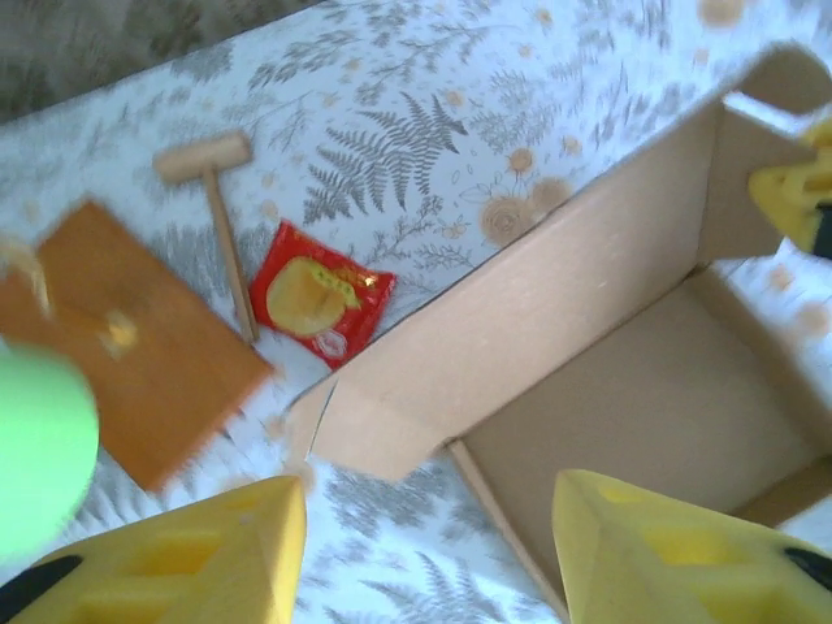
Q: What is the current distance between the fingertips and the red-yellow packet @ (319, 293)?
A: 30.1 centimeters
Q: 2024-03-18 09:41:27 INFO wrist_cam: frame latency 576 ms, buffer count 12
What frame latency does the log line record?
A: The log line records a frame latency of 576 ms.
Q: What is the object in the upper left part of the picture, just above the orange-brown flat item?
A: It is a small wooden mallet.
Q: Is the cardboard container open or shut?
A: The cardboard container is open, with its lid folded back.
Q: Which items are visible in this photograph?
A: The photograph shows a cardboard box, a wooden mallet, a red and yellow packet, an orange-brown flat item, a light green rounded object and yellow gripper parts on a patterned cloth.
